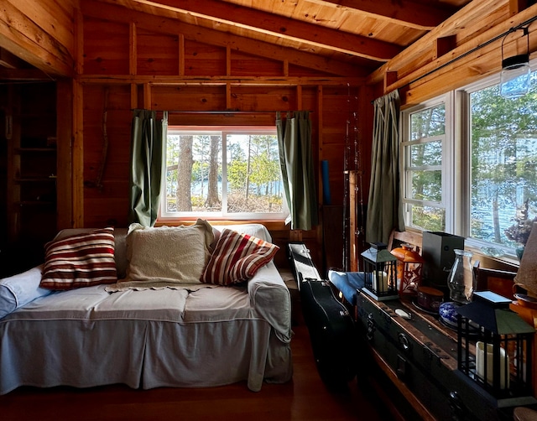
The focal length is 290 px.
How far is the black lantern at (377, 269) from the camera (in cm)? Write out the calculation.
Edge pixels: (378, 244), (382, 300)
Real span ≈ 31.3 cm
Span in pixels = √((382 - 378)² + (300 - 244)²) = 56 px
Depth = focal length · real span / span in pixels = 290 · 31.3 / 56 = 162.1 cm
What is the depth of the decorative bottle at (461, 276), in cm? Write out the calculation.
Edge pixels: (460, 249), (460, 303)
Real span ≈ 25.7 cm
Span in pixels = 303 - 249 = 54 px
Depth = focal length · real span / span in pixels = 290 · 25.7 / 54 = 138.0 cm
